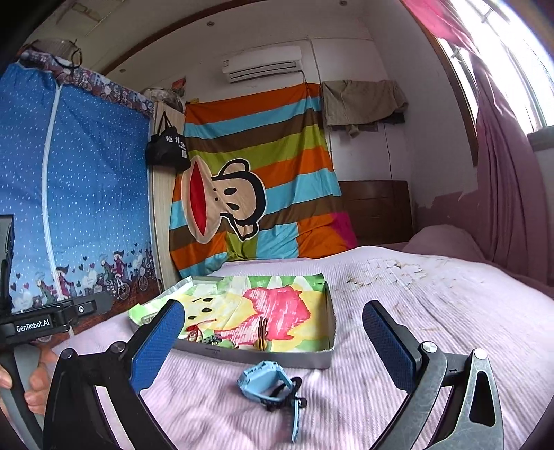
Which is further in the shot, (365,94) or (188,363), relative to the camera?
(365,94)

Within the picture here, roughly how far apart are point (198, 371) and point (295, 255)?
1072 mm

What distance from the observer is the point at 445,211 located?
1.043 metres

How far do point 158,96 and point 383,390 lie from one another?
1898 mm

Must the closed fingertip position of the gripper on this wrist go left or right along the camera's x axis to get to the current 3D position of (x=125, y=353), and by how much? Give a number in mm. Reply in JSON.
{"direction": "left", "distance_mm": 57}

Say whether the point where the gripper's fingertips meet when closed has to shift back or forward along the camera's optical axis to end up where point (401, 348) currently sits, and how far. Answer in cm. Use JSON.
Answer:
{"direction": "back", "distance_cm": 6.5}

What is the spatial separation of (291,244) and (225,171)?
2.642 feet

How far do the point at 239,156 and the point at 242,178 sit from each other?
0.205 meters

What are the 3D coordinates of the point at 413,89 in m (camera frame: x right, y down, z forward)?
(1.107, -1.200, 1.077)

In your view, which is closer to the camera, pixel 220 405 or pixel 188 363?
pixel 220 405

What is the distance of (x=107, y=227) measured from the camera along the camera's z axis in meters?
0.823

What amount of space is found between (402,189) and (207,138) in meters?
1.695

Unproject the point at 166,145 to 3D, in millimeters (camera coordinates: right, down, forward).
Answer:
(-692, -617, 1154)

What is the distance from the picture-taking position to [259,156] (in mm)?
1627

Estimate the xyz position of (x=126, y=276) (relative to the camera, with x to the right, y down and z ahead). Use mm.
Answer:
(-778, 187, 921)

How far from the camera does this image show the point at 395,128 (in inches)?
58.52

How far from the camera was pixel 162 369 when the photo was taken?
233 millimetres

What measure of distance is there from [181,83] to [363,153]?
85.44 inches

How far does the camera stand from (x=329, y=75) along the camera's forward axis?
59.83 inches

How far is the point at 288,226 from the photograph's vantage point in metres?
1.437

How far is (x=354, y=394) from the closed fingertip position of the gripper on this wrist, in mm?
162

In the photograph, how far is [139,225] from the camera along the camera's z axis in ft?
3.513

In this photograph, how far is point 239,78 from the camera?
5.438 feet

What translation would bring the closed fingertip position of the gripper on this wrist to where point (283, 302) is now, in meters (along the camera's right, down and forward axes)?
(0.020, 0.090, 0.303)

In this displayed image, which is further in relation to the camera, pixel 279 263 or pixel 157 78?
pixel 157 78

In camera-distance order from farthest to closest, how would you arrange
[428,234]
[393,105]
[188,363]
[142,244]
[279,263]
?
[393,105], [142,244], [428,234], [279,263], [188,363]

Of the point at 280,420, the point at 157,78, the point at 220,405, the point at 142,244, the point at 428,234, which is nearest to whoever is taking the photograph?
the point at 280,420
